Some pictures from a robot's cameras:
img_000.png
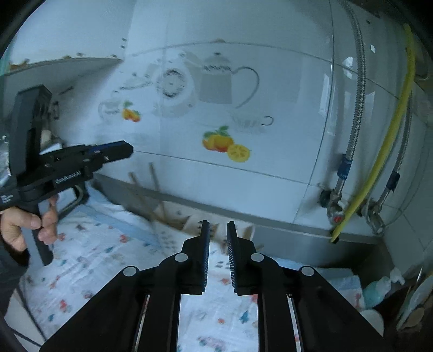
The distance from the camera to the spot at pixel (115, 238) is 40.0 cm.
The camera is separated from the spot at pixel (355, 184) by 26.4 cm.
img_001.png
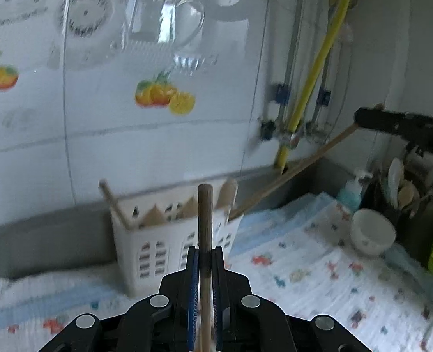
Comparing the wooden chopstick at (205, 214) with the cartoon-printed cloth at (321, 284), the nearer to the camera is the wooden chopstick.
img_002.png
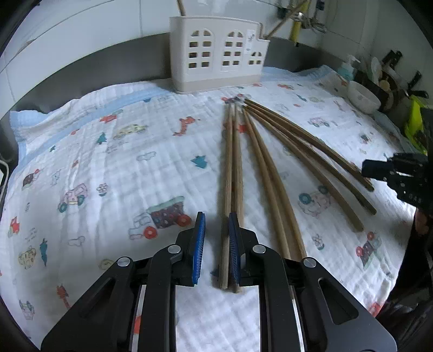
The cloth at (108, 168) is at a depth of 15.8 cm.
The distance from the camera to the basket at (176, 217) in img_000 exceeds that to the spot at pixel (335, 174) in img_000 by 7.9 cm.
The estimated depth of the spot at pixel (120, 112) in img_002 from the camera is 22.7 cm.
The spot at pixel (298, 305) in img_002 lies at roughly 5.0 cm from the camera.
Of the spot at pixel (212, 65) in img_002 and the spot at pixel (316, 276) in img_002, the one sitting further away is the spot at pixel (212, 65) in img_002.
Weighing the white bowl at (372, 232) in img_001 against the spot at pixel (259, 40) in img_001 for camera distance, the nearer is the spot at pixel (259, 40) in img_001.
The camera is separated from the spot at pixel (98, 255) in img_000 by 33.5 cm.
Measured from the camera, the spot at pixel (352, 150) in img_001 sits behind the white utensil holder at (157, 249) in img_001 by 32.0 cm.
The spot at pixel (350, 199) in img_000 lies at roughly 28.1 cm from the camera.
